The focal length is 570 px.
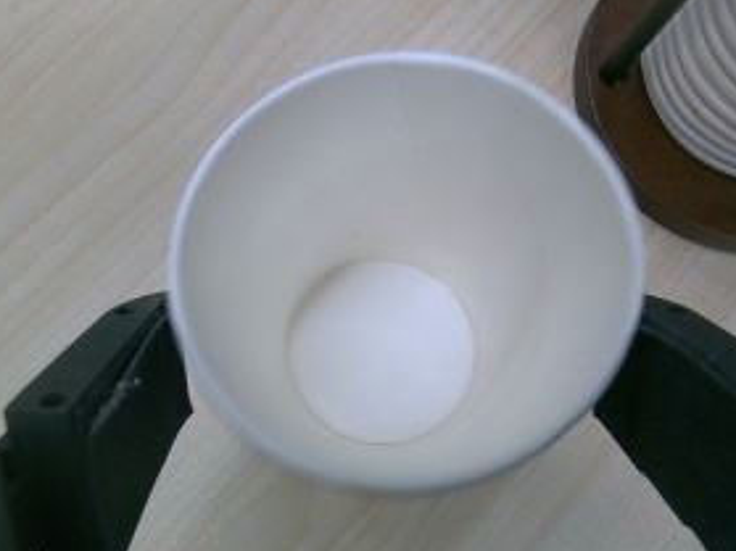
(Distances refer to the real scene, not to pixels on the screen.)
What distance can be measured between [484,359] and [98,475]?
0.093 meters

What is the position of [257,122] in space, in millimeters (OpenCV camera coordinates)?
(-18, -25, 93)

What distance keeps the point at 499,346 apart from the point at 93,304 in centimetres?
12.0

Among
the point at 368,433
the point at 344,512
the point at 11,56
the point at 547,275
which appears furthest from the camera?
the point at 11,56

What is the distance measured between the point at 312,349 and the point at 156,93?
0.338ft

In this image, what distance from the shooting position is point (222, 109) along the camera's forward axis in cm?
18.2

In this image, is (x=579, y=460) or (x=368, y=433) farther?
(x=579, y=460)

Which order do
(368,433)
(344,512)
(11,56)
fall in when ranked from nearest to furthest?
(368,433)
(344,512)
(11,56)

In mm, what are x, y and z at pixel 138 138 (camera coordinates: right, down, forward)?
(-73, -44, 179)

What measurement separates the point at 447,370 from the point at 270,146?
0.072m

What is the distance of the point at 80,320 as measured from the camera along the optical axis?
6.64 inches

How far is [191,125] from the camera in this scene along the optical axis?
0.180 meters

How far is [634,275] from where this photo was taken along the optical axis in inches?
3.49

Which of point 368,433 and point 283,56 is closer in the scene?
point 368,433

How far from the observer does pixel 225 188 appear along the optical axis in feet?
0.313

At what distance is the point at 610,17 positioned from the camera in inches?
7.11

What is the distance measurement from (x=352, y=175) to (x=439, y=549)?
0.365 ft

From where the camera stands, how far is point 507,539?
0.163 metres

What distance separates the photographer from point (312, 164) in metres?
0.106

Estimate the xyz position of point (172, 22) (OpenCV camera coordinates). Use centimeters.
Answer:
(-6.4, -8.3, 18.6)

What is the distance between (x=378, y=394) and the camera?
0.138 meters

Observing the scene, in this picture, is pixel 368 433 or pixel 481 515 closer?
pixel 368 433

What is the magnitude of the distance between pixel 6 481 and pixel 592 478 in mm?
153
